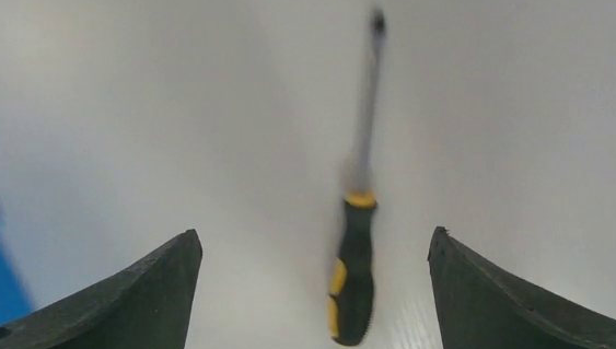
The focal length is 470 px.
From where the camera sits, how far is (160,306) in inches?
4.34

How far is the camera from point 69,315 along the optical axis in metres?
0.084

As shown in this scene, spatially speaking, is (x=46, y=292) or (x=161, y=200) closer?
(x=161, y=200)

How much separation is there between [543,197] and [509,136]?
0.144 ft

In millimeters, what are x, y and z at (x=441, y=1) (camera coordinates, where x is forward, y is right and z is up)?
(236, 67, 86)

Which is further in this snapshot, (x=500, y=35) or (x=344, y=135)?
(x=344, y=135)

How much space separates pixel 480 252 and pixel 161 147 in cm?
20.6

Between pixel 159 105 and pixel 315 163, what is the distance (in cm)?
9.8

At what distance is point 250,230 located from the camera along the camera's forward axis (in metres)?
0.304

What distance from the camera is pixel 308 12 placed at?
24.7 cm

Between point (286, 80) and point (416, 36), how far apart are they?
7.3 cm

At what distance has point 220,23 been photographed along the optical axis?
25.6 centimetres

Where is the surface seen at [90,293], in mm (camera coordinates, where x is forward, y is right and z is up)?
(94, -43, -24)

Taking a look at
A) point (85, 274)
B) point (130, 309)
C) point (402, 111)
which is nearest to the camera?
point (130, 309)

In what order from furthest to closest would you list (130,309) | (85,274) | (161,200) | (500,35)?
(85,274) → (161,200) → (500,35) → (130,309)

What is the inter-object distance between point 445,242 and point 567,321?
0.052 metres

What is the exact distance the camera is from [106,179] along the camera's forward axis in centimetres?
30.4

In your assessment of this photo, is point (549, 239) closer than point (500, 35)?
No

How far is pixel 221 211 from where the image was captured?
0.301 meters

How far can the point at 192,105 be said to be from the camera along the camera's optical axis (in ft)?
0.906

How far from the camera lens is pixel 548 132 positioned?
253mm

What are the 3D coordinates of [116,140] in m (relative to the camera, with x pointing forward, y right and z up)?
(0.292, -0.117, 0.021)

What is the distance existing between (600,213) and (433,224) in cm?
9.4
